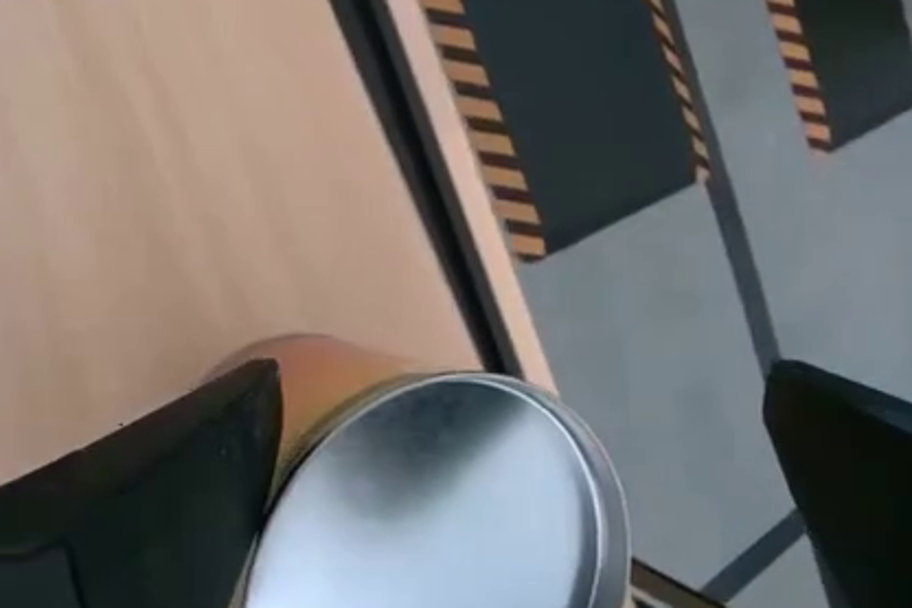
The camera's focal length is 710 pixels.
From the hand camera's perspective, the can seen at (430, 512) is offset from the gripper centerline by three centimetres down.
